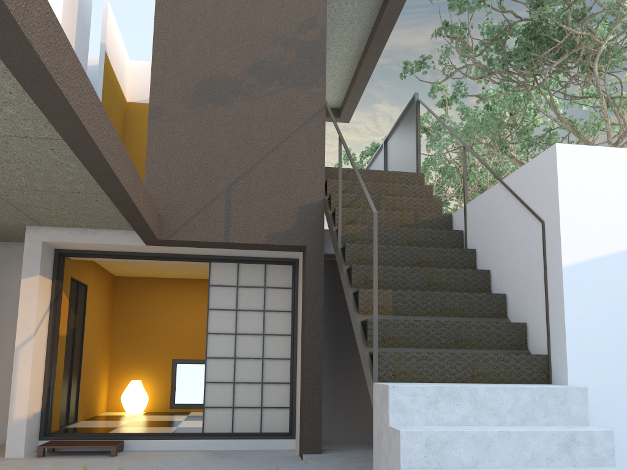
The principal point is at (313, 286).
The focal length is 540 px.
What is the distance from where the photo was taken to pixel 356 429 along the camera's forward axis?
18.2ft

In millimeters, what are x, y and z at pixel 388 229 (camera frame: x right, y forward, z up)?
(650, 4688, 488)

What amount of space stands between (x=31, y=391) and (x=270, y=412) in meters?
2.34

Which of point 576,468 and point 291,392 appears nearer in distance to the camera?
point 576,468

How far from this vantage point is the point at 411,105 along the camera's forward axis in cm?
648

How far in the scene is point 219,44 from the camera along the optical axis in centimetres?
547

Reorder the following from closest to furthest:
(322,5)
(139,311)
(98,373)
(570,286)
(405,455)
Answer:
1. (405,455)
2. (570,286)
3. (322,5)
4. (98,373)
5. (139,311)

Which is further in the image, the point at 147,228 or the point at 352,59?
the point at 352,59

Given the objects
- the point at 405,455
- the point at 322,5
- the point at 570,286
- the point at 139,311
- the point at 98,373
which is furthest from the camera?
the point at 139,311

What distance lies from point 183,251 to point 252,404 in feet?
5.84

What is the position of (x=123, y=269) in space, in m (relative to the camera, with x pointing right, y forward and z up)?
(-2.73, 7.78, 0.24)

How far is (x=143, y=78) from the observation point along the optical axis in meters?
8.89

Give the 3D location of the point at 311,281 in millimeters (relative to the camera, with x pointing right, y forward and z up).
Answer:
(-21, 5262, 47)

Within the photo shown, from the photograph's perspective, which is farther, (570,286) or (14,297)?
(14,297)

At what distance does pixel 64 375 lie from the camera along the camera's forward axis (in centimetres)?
615

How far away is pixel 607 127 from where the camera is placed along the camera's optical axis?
213 inches

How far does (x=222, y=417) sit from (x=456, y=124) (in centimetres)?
680

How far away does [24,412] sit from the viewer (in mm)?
5034

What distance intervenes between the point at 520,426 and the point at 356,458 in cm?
220

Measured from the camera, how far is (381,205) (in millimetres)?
5223

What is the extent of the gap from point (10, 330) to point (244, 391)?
263cm

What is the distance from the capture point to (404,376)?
3266mm

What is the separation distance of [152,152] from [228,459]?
302 centimetres
